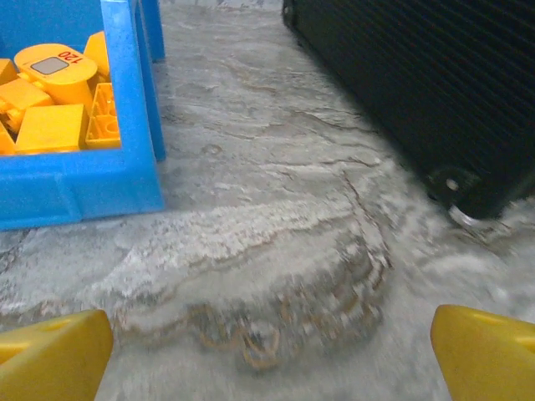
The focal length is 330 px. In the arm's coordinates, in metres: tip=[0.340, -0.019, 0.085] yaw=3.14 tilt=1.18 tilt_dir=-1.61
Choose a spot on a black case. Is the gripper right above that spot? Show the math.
Black case: at (418, 83)
Where the gripper would land: (259, 384)
Gap right in the image ≈ 0.095 m
Gap up in the image ≈ 0.154 m
Image right, in the arm's axes = (cos(yaw), sin(yaw)) = (cos(3.14), sin(3.14)) = (-1.000, 0.002)
Image up, in the arm's axes = (-sin(yaw), cos(yaw)) = (-0.002, -1.000)
Move = gap right × image right + gap up × image up = 0.095 × (-1.000, 0.002) + 0.154 × (-0.002, -1.000) = (-0.095, -0.154) m
New position = tip + move = (0.340, -0.019) + (-0.095, -0.154) = (0.245, -0.173) m
Distance to move = √((-0.095)² + (-0.154)²) = 0.181 m
Lined up (within 0.02 m)? 0.181 ≥ 0.02, so no
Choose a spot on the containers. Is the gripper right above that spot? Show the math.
Containers: at (84, 188)
Where the gripper would land: (259, 384)
Gap right in the image ≈ -0.083 m
Gap up in the image ≈ 0.068 m
Image right, in the arm's axes = (cos(yaw), sin(yaw)) = (cos(3.14), sin(3.14)) = (-1.000, 0.002)
Image up, in the arm's axes = (-sin(yaw), cos(yaw)) = (-0.002, -1.000)
Move = gap right × image right + gap up × image up = -0.083 × (-1.000, 0.002) + 0.068 × (-0.002, -1.000) = (0.083, -0.068) m
New position = tip + move = (0.340, -0.019) + (0.083, -0.068) = (0.423, -0.087) m
Distance to move = √(0.083² + (-0.068)²) = 0.107 m
Lined up (within 0.02 m)? 0.107 ≥ 0.02, so no
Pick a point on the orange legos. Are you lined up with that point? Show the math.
Orange legos: at (50, 92)
Where the gripper would land: (259, 384)
Gap right in the image ≈ -0.142 m
Gap up in the image ≈ 0.163 m
Image right, in the arm's axes = (cos(yaw), sin(yaw)) = (cos(3.14), sin(3.14)) = (-1.000, 0.002)
Image up, in the arm's axes = (-sin(yaw), cos(yaw)) = (-0.002, -1.000)
Move = gap right × image right + gap up × image up = -0.142 × (-1.000, 0.002) + 0.163 × (-0.002, -1.000) = (0.142, -0.163) m
New position = tip + move = (0.340, -0.019) + (0.142, -0.163) = (0.482, -0.182) m
Distance to move = √(0.142² + (-0.163)²) = 0.216 m
Lined up (within 0.02 m)? 0.216 ≥ 0.02, so no
